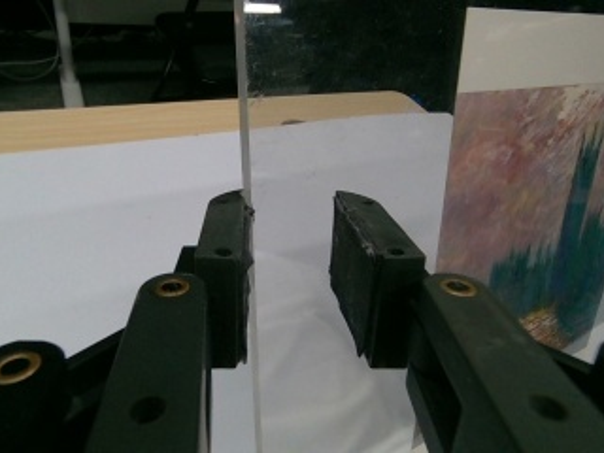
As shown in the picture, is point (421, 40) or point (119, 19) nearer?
point (421, 40)

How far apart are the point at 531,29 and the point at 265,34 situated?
0.316 feet

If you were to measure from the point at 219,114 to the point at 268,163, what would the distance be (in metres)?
0.420

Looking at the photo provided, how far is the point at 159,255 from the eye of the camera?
0.315 meters

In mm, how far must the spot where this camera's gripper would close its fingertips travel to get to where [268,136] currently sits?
28

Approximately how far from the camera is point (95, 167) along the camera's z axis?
363 mm

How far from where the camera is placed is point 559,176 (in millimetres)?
176

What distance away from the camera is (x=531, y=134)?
0.528 ft

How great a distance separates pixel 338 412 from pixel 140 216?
0.868 feet

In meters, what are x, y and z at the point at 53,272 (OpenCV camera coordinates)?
(-0.179, 0.033, 0.279)

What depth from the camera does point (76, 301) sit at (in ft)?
0.885

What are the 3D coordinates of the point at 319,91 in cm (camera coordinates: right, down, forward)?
(0.5, -3.8, 11.5)

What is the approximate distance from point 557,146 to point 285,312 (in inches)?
5.14

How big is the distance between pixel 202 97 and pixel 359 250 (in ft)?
3.515

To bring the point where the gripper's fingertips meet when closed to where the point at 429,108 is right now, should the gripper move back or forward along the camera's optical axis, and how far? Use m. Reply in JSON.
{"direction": "forward", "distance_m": 0.020}

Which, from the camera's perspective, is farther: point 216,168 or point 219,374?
point 216,168

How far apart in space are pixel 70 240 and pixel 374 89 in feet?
0.899

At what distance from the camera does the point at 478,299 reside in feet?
0.243

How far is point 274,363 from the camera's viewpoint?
0.124 meters

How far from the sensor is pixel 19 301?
0.258 meters

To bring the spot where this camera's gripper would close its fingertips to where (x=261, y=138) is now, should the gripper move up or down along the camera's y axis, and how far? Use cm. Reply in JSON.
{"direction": "up", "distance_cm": 2.6}

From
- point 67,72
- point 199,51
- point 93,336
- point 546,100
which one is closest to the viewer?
point 546,100

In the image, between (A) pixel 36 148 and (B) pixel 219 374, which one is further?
(A) pixel 36 148

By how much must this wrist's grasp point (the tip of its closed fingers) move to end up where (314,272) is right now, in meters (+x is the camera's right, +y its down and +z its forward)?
(0.004, 0.012, 0.013)

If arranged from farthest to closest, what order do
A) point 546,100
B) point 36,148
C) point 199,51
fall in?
point 199,51 > point 36,148 > point 546,100

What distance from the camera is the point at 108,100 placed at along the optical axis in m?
1.471

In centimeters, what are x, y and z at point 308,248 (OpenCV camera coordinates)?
(0.2, 0.6, 12.3)
